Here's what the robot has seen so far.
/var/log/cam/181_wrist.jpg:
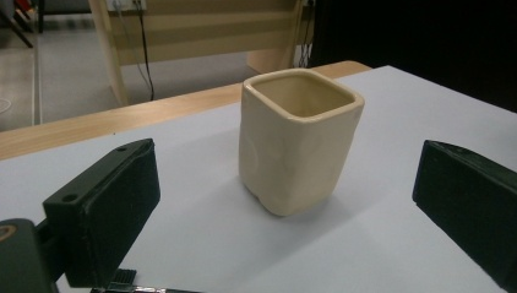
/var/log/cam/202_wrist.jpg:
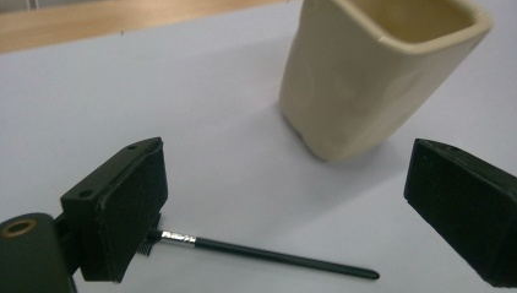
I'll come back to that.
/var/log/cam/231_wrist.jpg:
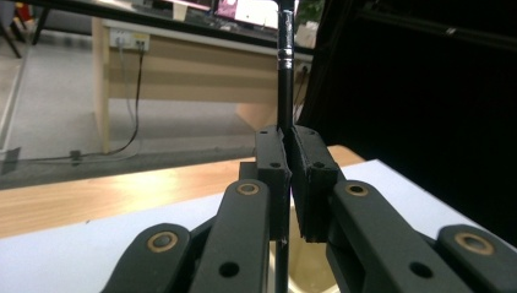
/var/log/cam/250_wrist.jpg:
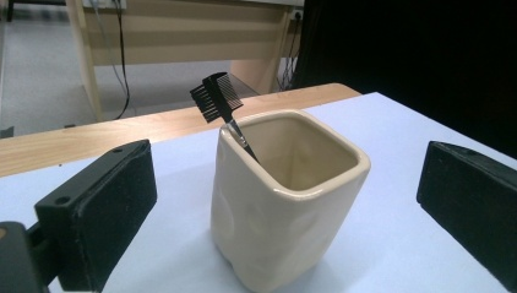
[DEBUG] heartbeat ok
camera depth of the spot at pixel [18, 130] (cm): 138.3
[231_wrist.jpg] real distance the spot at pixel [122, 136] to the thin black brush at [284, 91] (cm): 185.5
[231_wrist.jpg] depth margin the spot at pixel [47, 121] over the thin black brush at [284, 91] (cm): 158.8
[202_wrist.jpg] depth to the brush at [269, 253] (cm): 16.4
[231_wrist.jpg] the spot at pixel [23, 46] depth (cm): 276.0
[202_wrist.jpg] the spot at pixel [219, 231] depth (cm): 17.1
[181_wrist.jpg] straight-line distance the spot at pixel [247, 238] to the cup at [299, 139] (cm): 10.1
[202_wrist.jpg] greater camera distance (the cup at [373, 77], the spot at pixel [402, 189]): spot at pixel [402, 189]
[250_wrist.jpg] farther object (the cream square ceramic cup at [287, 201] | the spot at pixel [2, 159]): spot at pixel [2, 159]
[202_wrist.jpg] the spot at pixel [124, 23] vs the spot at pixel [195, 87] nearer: spot at pixel [195, 87]
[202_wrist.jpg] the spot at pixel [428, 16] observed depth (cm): 16.7
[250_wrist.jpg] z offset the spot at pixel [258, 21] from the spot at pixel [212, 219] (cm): 150.8
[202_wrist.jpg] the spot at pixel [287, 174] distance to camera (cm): 20.0
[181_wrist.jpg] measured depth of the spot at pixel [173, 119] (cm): 36.8
